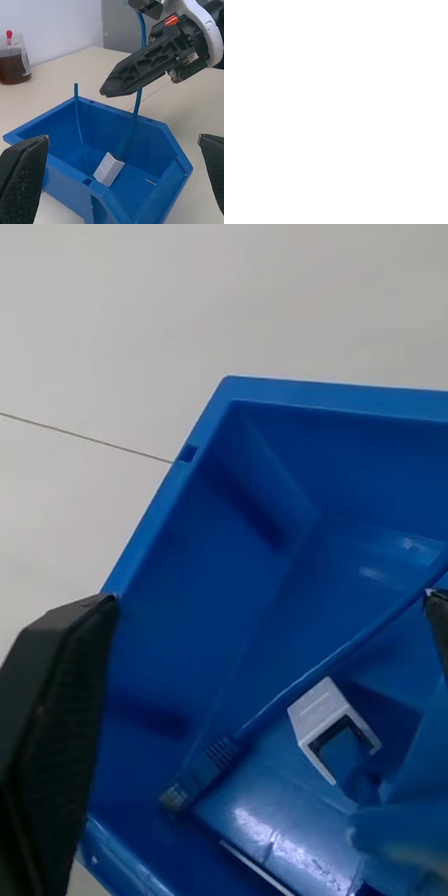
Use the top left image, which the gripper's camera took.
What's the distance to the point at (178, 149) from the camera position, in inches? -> It's about 9.3 in away.
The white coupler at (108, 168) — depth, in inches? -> Depth: 10.5 in.
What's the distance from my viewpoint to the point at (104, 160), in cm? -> 27.8 cm from the camera.
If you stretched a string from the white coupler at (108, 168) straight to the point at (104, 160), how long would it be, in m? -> roughly 0.014 m
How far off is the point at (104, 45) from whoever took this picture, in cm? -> Maybe 96.1 cm.
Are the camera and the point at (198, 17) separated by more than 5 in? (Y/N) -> Y
